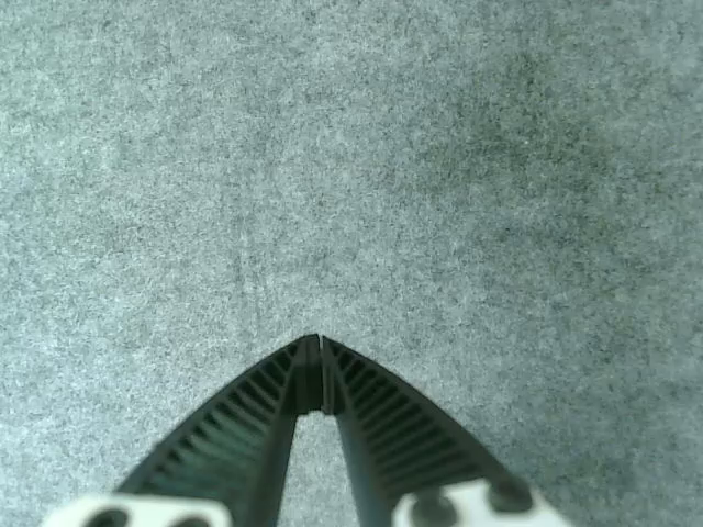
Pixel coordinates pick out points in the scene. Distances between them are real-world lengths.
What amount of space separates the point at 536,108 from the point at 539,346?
11.6 cm

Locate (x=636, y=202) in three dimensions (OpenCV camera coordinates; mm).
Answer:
(137, -30, 239)

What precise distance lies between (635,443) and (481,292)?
10.8 cm

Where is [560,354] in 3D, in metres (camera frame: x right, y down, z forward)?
(0.105, 0.045, 0.248)

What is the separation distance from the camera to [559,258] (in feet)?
0.800

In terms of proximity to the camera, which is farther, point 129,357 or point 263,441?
point 129,357

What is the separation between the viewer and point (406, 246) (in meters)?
0.248

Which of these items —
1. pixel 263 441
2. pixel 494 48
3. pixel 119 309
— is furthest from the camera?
pixel 119 309

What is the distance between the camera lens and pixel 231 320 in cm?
25.9

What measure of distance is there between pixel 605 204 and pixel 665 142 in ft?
0.128

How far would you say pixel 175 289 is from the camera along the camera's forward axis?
0.850ft

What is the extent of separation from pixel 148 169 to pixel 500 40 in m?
0.184

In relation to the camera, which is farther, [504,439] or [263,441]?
[504,439]

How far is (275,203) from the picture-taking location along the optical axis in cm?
25.1

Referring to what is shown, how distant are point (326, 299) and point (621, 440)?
0.164m

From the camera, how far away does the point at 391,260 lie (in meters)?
0.250

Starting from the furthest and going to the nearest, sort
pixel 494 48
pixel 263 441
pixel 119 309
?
pixel 119 309 > pixel 494 48 > pixel 263 441

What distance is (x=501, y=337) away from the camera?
24.9 centimetres

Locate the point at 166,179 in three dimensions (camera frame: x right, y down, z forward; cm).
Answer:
(-9.4, -4.3, 25.3)

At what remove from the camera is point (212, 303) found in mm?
258

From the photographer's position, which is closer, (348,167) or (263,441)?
(263,441)

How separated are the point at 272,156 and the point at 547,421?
19.2 centimetres

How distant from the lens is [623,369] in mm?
247
